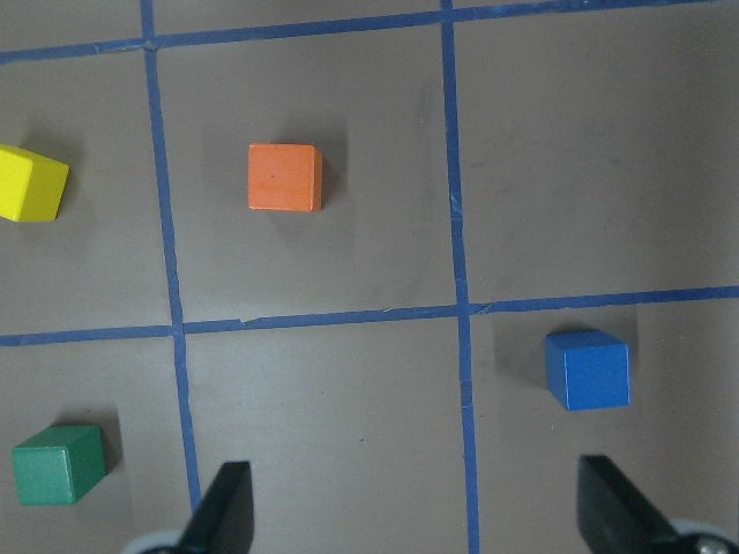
**Question:** Where along the depth axis is pixel (594, 342), counting from the camera in millimetres? No need to be exact. Number only.
**Answer:** 421

**Question:** What distance is pixel (457, 192) from the camera at in millimetres? No need to be exact. Number only.
**Answer:** 444

**Question:** distance from camera to pixel (695, 323) in millimetres? No need to be exact. Number only.
**Answer:** 449

**Question:** Distance between pixel (540, 238) and pixel (713, 133) please
(in millimetres) No need to be exact. Number only.
**Answer:** 160

**Question:** Estimate how far from the lens pixel (483, 225) is. (in millimetres) No need to be exact. Number only.
**Answer:** 446

**Question:** How much is the distance from pixel (594, 342) to pixel (483, 225) in millimetres? No need to be exact. Number only.
**Answer:** 127

